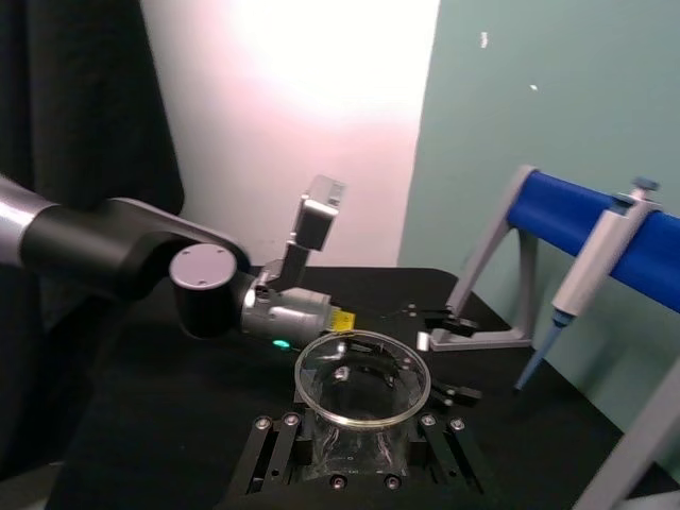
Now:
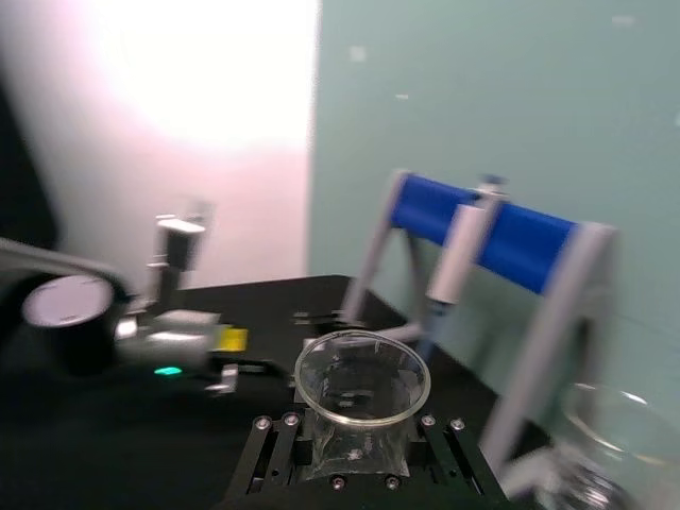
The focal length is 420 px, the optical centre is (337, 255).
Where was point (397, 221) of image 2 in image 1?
[512, 220]
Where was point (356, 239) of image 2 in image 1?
[460, 234]
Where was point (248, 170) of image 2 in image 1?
[355, 155]
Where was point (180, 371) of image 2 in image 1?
[288, 345]
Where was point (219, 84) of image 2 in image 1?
[337, 68]
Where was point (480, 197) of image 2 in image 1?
[631, 204]
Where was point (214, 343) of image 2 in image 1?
[324, 323]
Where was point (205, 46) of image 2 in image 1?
[328, 29]
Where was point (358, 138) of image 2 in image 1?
[475, 129]
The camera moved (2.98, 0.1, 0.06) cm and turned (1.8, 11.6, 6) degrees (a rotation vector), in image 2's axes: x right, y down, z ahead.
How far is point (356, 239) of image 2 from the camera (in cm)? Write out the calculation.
Match in image 1: (460, 234)
Lens distortion: small
With the camera's turn undone = (460, 234) rotated by (-1.8, -11.6, -6) degrees = (370, 240)
Shift in x = 370 − 356 = 14 px
Pixels from centre = 370 − 337 = 33 px
Depth = (focal length × move right − pixels from centre × move ahead) / shift = (420 × 2.98 − 33 × 0.06) / 14 = (1251.6 − 1.98) / 14 = 1249.62 / 14 = 89.3 cm
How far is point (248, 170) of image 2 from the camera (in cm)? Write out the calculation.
Match in image 1: (355, 155)
Lens distortion: small
With the camera's turn undone = (355, 155) rotated by (-1.8, -11.6, -6) degrees = (260, 171)
Shift in x = 260 − 248 = 12 px
Pixels from centre = 260 − 337 = -77 px
Depth = (focal length × move right − pixels from centre × move ahead) / shift = (420 × 2.98 − (-77) × 0.06) / 12 = (1251.6 − (-4.62)) / 12 = 1256.22 / 12 = 104.7 cm
